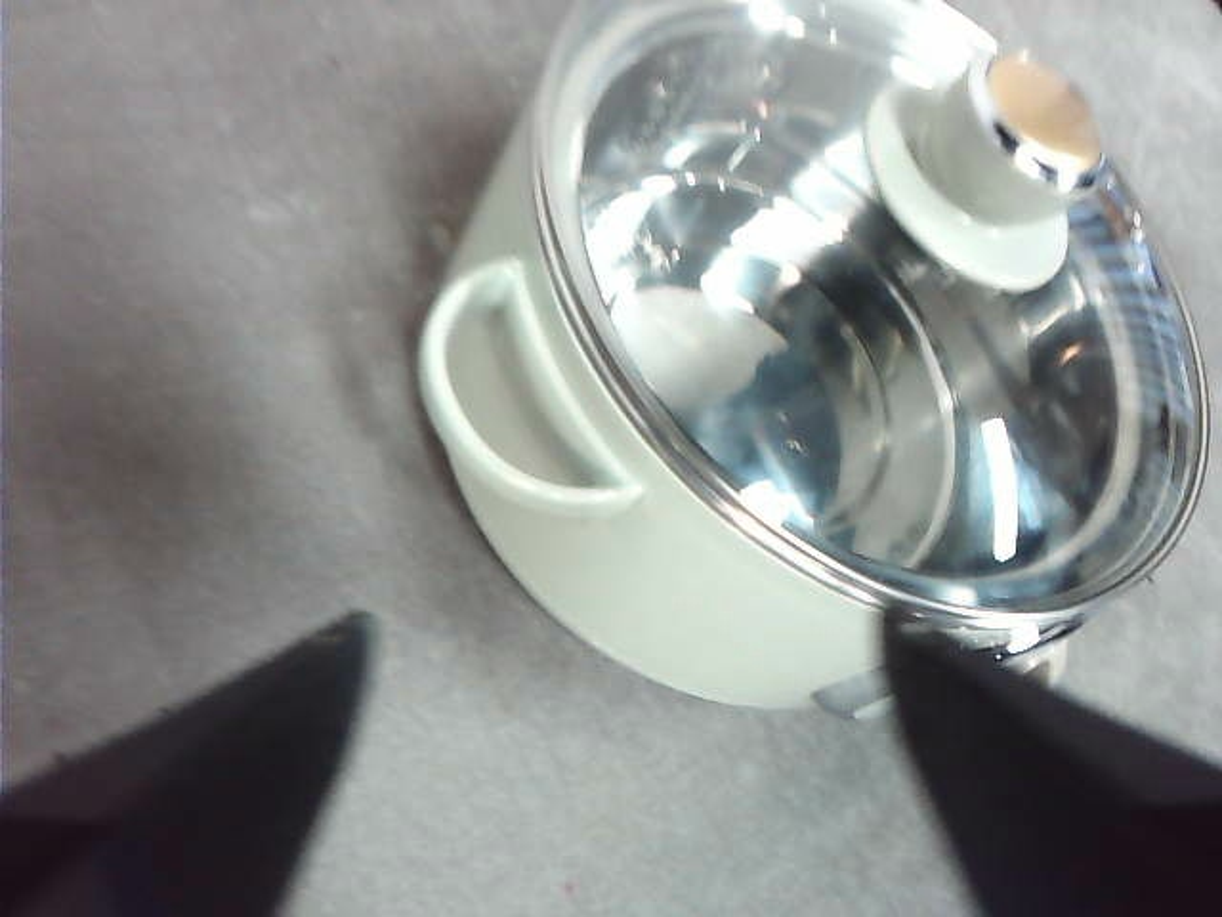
[request] Planning a pinch grasp on the knob: how wide is it?
1. 14 cm
2. 5 cm
3. 9 cm
4. 22 cm
[reply] 2. 5 cm
[request] How much distance separates the camera from the knob?
1. 30 cm
2. 21 cm
3. 43 cm
[reply] 2. 21 cm
[request] Say the depth of the pot.
1. 9 cm
2. 24 cm
3. 15 cm
4. 6 cm
[reply] 2. 24 cm
[request] how far apart the pot located at (631, 575) and the knob located at (984, 155)
1. 8 cm
2. 14 cm
3. 5 cm
4. 3 cm
[reply] 2. 14 cm
